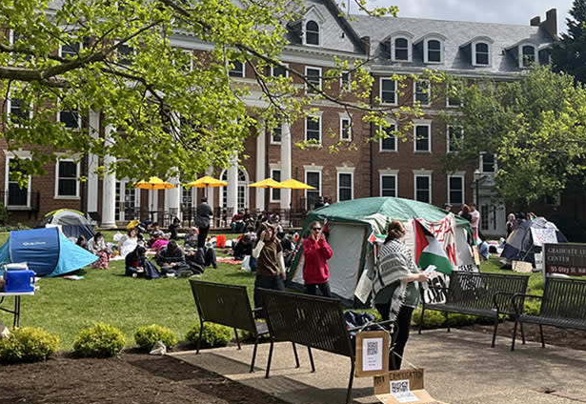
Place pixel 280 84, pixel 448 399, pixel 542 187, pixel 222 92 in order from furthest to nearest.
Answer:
1. pixel 542 187
2. pixel 280 84
3. pixel 222 92
4. pixel 448 399

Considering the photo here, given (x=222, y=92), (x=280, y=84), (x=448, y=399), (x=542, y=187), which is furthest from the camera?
(x=542, y=187)

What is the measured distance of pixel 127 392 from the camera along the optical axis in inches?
268

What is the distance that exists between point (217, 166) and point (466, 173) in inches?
1492

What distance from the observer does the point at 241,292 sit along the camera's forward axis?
27.2ft

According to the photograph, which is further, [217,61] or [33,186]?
[33,186]

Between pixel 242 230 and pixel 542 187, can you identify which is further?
pixel 542 187

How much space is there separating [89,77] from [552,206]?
4303cm

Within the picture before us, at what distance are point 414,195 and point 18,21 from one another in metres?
38.5

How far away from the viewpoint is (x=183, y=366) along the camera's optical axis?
8221 millimetres

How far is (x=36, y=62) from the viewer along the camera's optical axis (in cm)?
928

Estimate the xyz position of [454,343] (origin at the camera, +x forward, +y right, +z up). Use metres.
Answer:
(10.06, 2.42, -2.13)

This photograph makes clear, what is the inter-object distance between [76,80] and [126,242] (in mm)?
13015

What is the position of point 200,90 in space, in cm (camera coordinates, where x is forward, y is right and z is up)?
(914, -124, 151)

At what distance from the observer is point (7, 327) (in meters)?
10.2

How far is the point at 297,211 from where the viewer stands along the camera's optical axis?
3940 cm

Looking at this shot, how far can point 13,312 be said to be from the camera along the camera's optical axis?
399 inches

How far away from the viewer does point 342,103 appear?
8368 mm

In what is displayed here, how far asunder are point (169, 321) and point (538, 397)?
6.87 metres

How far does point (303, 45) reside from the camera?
39.9 m

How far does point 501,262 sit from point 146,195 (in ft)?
70.2

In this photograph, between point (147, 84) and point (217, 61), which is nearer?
point (147, 84)

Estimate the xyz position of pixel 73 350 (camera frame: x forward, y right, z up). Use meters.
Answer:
(8.96, -2.86, -1.94)
